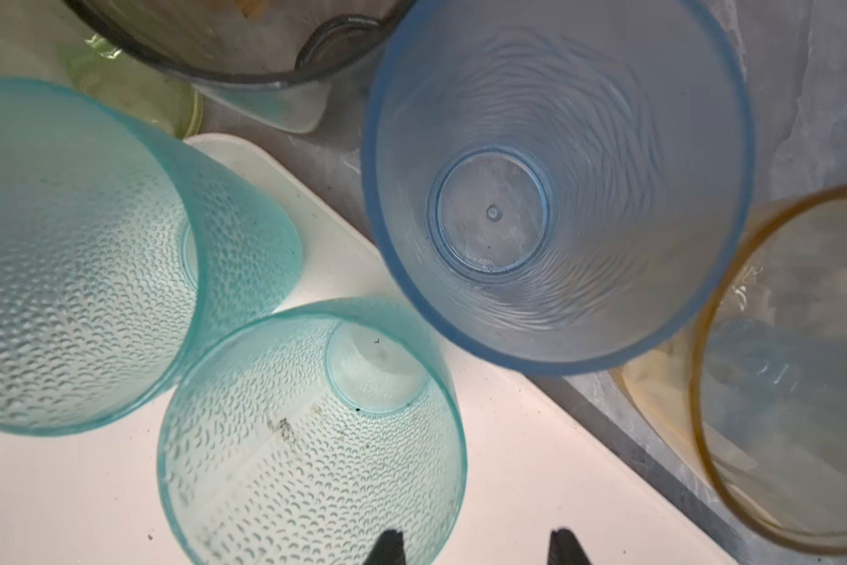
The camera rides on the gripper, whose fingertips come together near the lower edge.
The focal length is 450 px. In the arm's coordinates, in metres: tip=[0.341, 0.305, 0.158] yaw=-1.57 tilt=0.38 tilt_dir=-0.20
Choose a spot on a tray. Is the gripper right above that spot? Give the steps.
Tray: at (34, 564)
Where the gripper would land: (459, 373)
Offset right in the image ≈ -0.216 m
Offset up in the image ≈ -0.086 m
Image right, in the arm's axes = (cos(yaw), sin(yaw)) = (cos(-1.57), sin(-1.57)) = (0.001, -1.000)
Image up, in the arm's axes = (-sin(yaw), cos(yaw)) = (1.000, 0.001)
Move = offset right × image right + offset up × image up = -0.216 × (0.001, -1.000) + (-0.086) × (1.000, 0.001) = (-0.086, 0.216) m
New position = tip + move = (0.341, 0.305) + (-0.086, 0.216) = (0.255, 0.521) m
Distance to move = √((-0.086)² + 0.216²) = 0.232 m
Lined up (within 0.02 m)? 0.232 ≥ 0.02, so no
